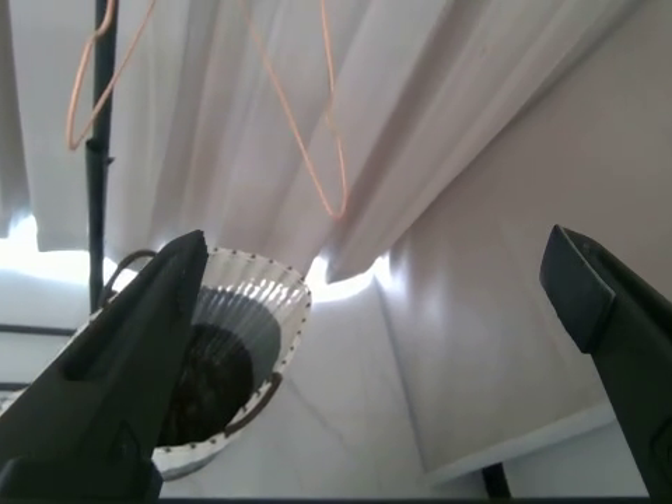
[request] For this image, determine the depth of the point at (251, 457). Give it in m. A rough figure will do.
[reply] approximately 1.16 m
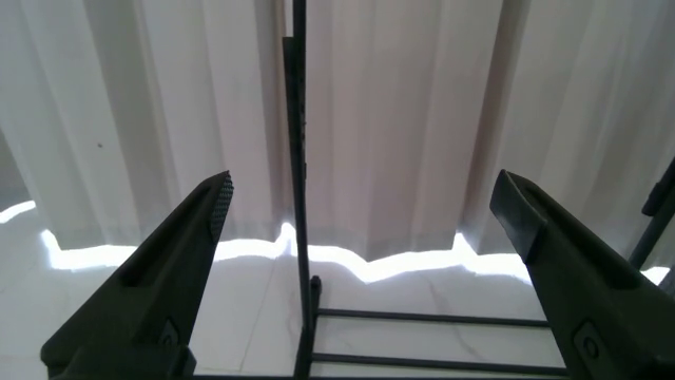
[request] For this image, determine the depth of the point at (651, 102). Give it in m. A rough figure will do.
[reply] approximately 0.90 m
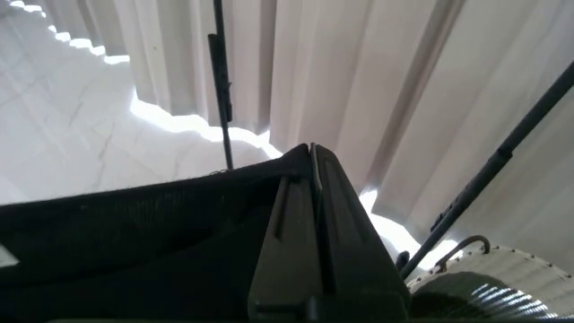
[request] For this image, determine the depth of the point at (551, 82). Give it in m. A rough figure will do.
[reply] approximately 0.67 m
